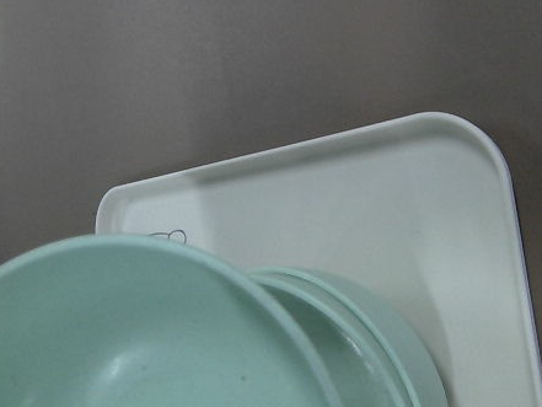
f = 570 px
[request] I want to know how far the held bowl at (95, 365) is from the camera.
[reply] approximately 20.9 cm
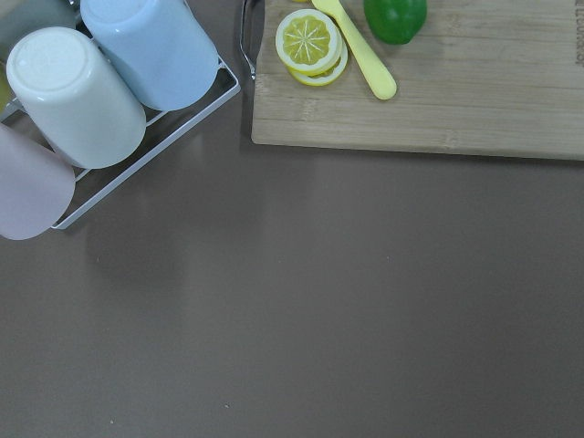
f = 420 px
[request] I want to know how far the cup rack at (162, 139) is from the camera.
[reply] approximately 41.2 cm
